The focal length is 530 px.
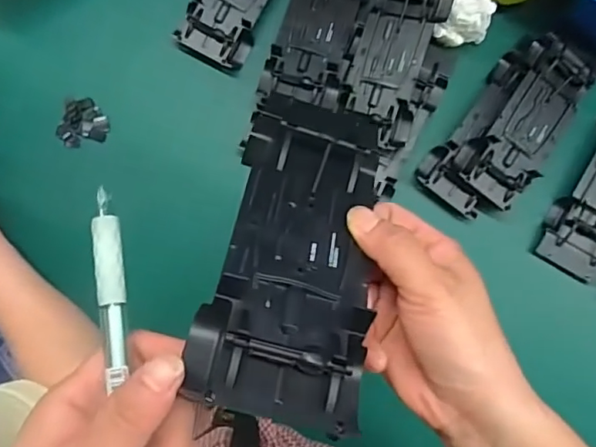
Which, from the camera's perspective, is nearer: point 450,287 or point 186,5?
point 450,287

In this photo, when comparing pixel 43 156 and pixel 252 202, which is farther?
pixel 43 156

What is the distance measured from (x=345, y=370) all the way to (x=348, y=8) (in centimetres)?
42.1

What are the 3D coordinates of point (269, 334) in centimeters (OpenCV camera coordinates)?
(-1.2, 4.7, 22.6)

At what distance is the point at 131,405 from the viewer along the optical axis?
0.664ft

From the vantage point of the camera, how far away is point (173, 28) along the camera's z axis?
553 mm

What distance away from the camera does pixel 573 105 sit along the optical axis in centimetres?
53.4

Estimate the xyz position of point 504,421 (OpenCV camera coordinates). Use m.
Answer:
(0.093, 0.089, 0.242)

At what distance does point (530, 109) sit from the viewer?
518 mm

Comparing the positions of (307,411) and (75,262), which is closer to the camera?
(307,411)

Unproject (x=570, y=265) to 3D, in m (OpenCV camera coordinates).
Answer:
(0.280, 0.043, 0.545)

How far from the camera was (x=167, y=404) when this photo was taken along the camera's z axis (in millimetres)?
206

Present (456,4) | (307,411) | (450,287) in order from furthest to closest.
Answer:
(456,4), (450,287), (307,411)

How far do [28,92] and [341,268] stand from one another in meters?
0.447

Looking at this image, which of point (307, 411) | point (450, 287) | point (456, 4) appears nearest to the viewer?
point (307, 411)

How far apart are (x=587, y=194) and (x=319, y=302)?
1.359 ft

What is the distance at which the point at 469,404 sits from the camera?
0.248 meters

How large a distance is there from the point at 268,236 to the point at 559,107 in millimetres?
408

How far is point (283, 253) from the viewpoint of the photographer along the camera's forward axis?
0.251m

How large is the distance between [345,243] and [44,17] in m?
0.467

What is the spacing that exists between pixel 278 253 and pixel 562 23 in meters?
0.452

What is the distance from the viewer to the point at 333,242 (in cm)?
26.5

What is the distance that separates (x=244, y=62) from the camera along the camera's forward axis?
56.1 cm
